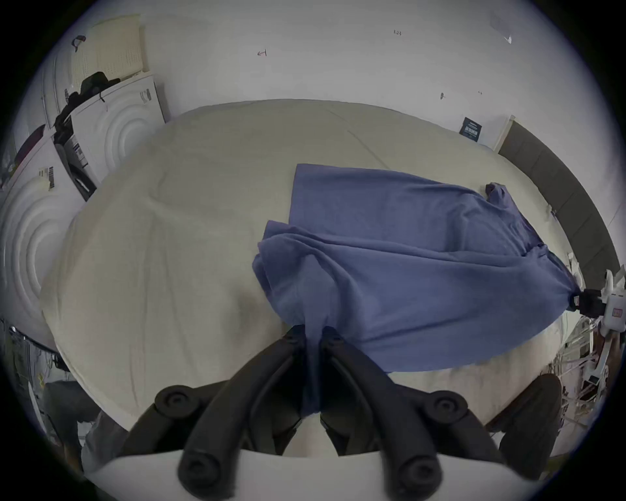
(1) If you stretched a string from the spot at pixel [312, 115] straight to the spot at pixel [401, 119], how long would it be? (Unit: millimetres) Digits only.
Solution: 427
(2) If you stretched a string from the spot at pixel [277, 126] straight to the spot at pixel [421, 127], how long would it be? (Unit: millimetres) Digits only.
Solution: 616
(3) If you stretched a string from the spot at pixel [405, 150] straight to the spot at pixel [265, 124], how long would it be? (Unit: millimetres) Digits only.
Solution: 371
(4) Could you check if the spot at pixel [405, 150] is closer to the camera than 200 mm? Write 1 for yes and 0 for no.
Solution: 0
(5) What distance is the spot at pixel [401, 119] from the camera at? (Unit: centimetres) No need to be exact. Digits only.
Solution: 60
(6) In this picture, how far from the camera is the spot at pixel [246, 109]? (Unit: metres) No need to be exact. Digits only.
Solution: 0.53
